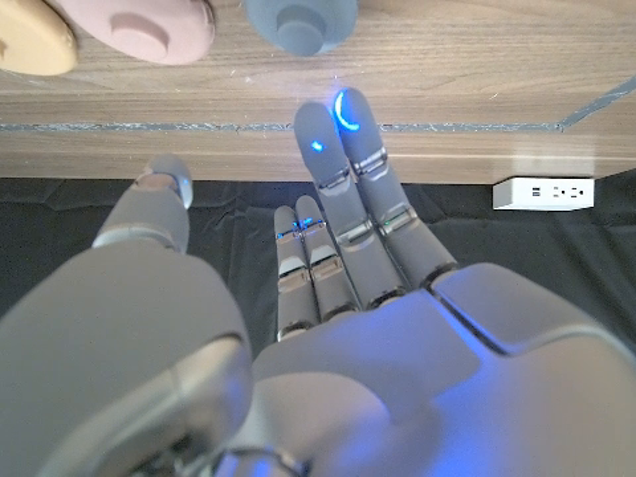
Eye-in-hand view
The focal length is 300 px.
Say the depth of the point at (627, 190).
49.2 cm
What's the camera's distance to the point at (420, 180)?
54.7 cm
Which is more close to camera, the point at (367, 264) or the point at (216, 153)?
the point at (367, 264)
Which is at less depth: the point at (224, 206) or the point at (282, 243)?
the point at (282, 243)
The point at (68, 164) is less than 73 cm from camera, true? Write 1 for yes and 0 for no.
1
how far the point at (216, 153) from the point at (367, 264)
39.1 cm
